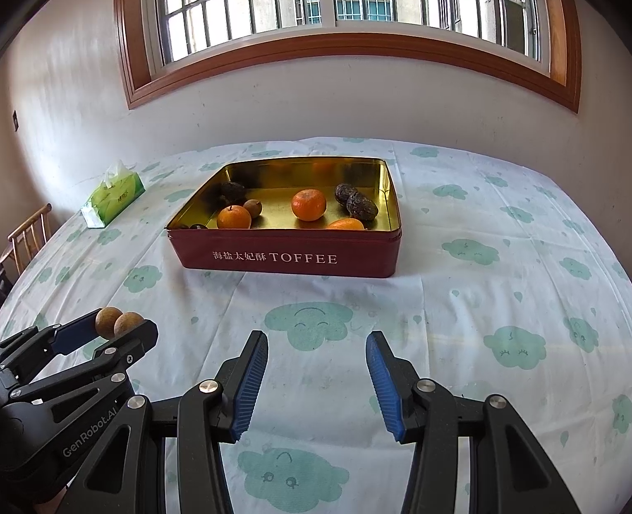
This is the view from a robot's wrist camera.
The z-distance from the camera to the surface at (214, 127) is 28.0 inches.
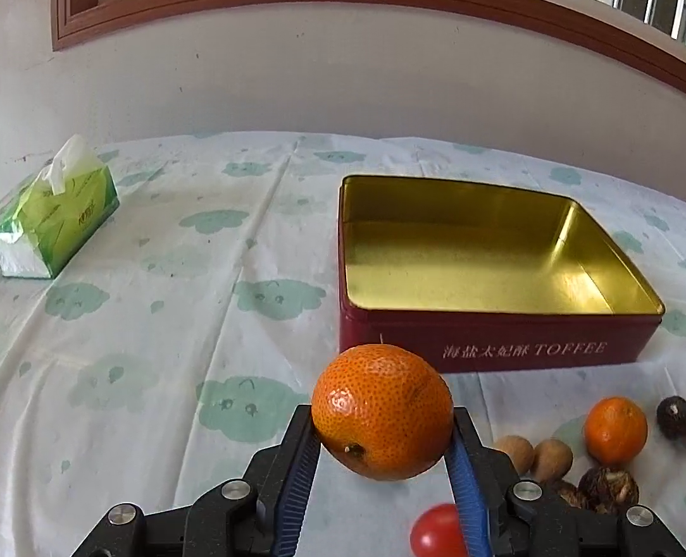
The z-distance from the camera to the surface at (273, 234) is 13.7 inches.
